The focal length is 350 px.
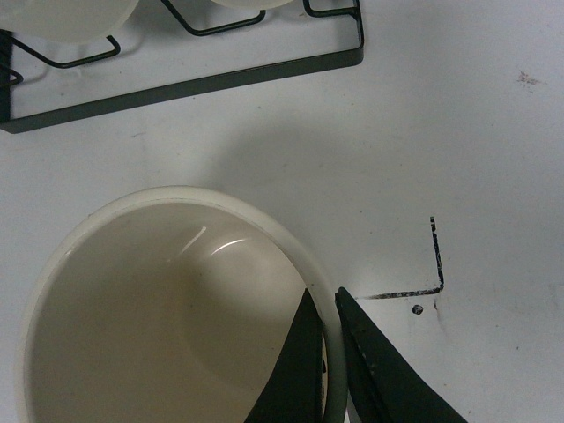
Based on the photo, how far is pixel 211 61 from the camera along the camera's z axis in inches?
7.84

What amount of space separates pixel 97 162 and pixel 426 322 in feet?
0.67

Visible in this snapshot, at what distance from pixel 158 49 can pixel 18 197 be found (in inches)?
5.06

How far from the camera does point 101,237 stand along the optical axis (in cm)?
9.4

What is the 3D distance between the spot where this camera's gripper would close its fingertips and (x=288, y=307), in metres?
0.05

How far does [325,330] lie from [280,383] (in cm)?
2.0

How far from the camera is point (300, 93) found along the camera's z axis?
7.55 inches

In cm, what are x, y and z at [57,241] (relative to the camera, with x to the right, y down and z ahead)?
(-13.6, 1.5, 21.0)

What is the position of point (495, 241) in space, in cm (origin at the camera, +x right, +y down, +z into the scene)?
(10.0, 1.2, 16.3)

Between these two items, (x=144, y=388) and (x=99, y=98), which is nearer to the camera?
(x=144, y=388)

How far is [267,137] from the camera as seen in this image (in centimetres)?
19.2

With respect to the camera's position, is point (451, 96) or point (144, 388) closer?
point (144, 388)

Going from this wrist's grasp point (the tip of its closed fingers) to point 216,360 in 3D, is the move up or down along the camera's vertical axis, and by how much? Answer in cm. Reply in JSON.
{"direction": "down", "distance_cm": 3.9}

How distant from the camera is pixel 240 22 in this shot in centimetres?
19.0

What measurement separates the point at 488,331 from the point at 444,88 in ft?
0.39

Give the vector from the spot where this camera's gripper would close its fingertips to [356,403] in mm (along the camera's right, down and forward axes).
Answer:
(8, 17, -26)

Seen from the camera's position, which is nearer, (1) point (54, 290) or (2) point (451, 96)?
(1) point (54, 290)

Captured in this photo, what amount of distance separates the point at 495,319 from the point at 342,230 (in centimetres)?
8.0

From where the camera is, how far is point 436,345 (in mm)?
162

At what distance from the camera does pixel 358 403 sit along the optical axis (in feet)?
0.24

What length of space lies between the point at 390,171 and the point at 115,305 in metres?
0.14

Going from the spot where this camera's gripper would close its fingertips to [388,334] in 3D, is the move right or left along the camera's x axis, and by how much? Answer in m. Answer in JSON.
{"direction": "right", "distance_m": 0.042}

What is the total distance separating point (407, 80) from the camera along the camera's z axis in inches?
7.14

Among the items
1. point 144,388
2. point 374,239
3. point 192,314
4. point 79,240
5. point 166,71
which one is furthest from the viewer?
point 166,71

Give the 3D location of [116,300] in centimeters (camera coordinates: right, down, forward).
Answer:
(-5.6, 2.9, 11.9)

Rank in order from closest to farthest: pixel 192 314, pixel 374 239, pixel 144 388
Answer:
pixel 144 388 → pixel 192 314 → pixel 374 239

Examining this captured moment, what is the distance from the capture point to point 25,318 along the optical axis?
90 millimetres
